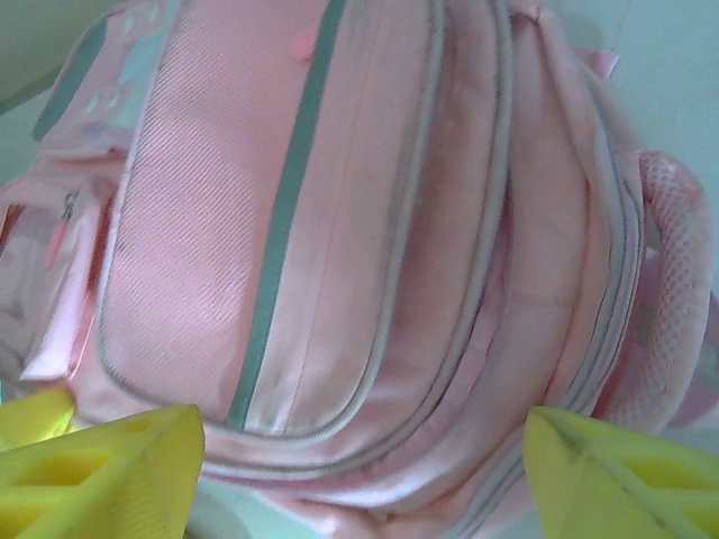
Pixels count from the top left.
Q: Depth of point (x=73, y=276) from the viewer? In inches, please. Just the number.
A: 8.9
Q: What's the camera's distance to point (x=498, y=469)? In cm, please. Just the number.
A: 17.4
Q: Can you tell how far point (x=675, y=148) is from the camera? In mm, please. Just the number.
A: 221
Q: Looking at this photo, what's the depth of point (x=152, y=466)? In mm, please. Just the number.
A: 74
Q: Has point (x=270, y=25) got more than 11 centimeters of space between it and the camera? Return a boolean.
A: True
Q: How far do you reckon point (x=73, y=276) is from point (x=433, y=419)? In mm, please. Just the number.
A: 192
